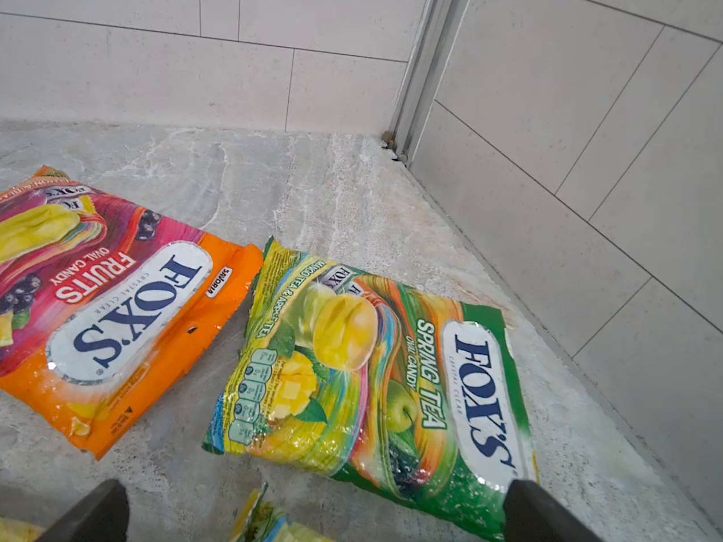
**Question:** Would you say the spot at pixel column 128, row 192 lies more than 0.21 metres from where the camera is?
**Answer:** Yes

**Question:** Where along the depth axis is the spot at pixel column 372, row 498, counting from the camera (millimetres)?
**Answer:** It's 182 millimetres away.

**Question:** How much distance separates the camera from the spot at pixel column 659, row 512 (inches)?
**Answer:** Roughly 8.6 inches.

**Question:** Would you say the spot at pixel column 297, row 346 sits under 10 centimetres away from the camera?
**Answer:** No

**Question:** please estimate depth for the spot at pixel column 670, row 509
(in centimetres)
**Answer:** The depth is 22.1 centimetres.

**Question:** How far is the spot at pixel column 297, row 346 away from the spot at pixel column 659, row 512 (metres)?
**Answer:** It comes to 0.205 metres.

